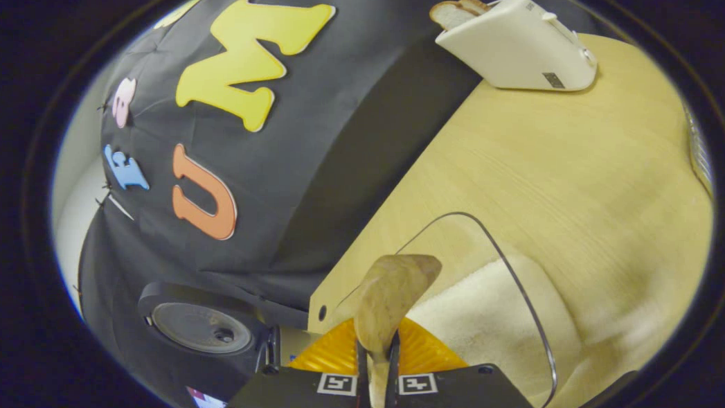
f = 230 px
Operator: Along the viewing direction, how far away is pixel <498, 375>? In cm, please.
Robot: 5.2 centimeters
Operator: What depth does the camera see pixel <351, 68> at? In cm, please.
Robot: 37.3 centimeters
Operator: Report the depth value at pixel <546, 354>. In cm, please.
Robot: 9.5 centimeters
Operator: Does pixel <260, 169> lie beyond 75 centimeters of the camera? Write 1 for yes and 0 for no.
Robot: 0
